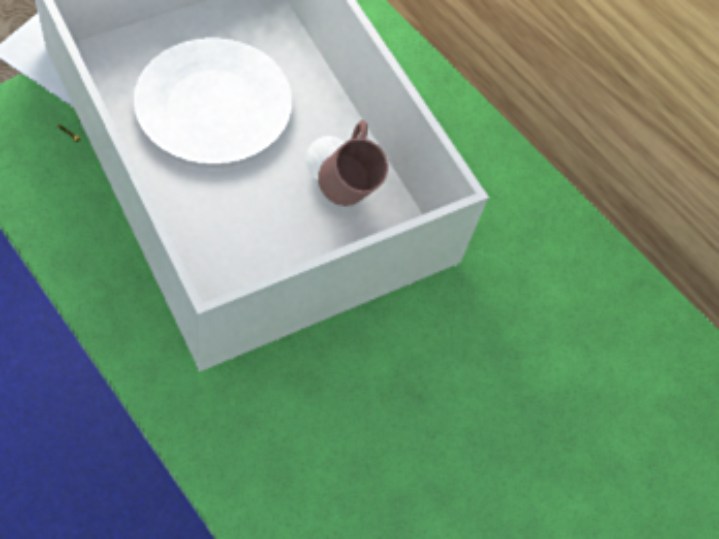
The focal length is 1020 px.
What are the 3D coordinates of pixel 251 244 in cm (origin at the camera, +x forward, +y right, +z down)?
(141.8, -15.3, -3.6)

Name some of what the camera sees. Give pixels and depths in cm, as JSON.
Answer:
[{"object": "plate", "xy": [213, 100], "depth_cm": 152.7}, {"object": "mug", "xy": [354, 170], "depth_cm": 143.3}]

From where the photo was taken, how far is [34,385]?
2165 millimetres

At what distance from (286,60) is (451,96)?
0.264 m

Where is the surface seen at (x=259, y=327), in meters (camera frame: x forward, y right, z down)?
(1.294, -0.129, 0.073)

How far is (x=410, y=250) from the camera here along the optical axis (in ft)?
4.345

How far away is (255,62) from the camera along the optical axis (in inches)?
61.29

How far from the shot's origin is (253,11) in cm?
162.7

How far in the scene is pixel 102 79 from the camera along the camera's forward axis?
5.006 feet

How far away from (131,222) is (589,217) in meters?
0.664

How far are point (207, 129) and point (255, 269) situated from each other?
0.806 feet

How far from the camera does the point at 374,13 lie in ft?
5.452

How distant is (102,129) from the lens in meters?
1.320

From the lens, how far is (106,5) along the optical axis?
1.523 meters
